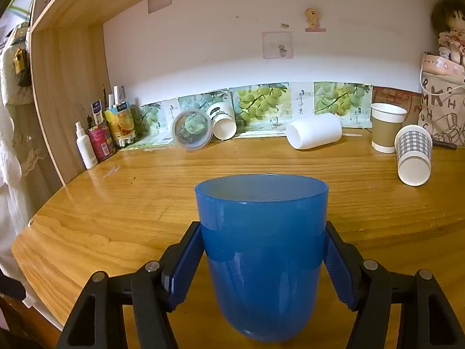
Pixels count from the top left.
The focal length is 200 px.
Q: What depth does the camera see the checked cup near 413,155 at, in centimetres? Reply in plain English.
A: Maybe 21.8cm.
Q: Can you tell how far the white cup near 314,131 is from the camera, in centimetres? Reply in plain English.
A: The depth is 34.1cm.
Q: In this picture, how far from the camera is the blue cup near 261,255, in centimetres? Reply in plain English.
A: Roughly 7.8cm from the viewpoint.
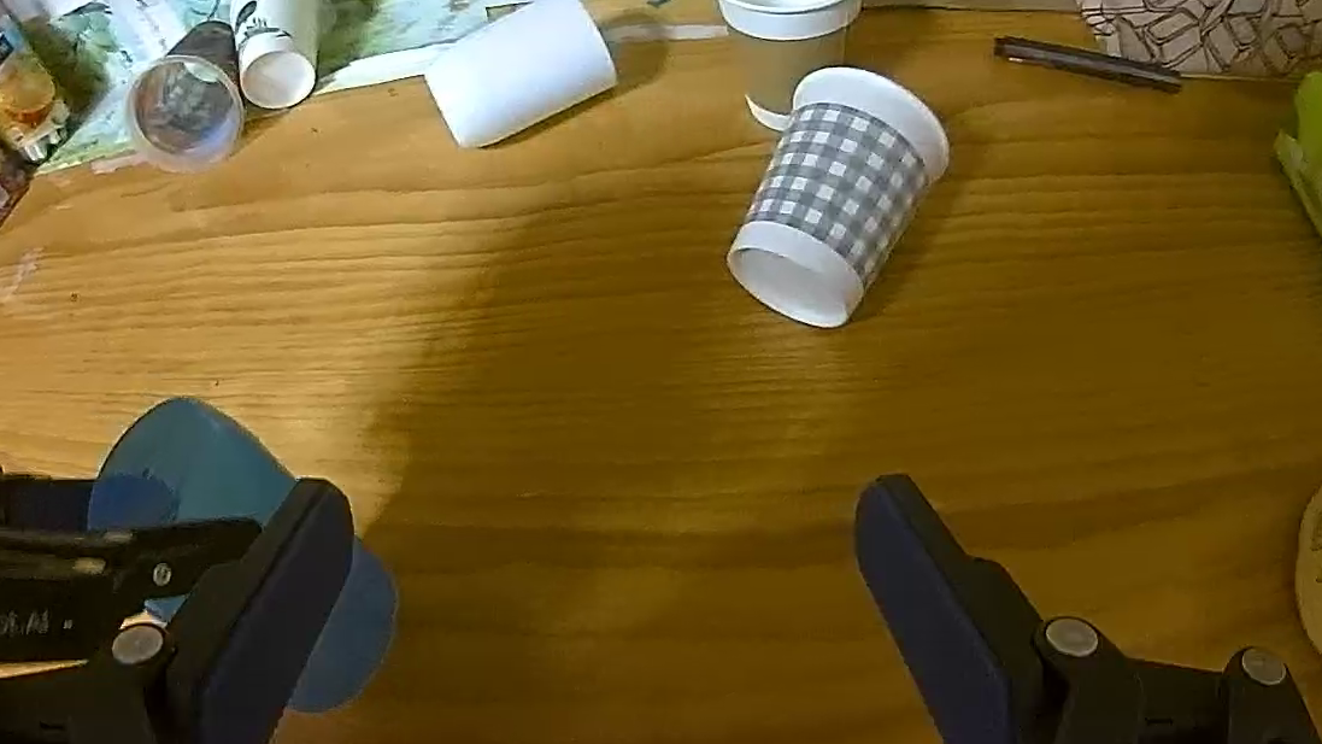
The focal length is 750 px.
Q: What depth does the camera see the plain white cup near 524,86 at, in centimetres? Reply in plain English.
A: Maybe 36.6cm.
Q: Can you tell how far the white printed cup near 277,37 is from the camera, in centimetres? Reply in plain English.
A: The depth is 43.9cm.
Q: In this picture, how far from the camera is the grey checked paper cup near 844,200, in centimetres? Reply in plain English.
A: Roughly 25.6cm from the viewpoint.
